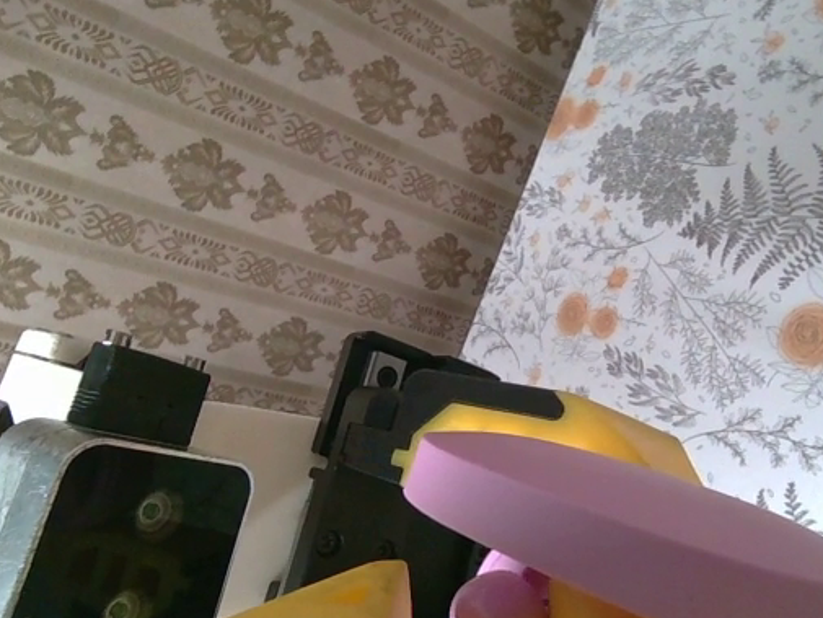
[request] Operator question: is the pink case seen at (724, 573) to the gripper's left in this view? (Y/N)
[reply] N.
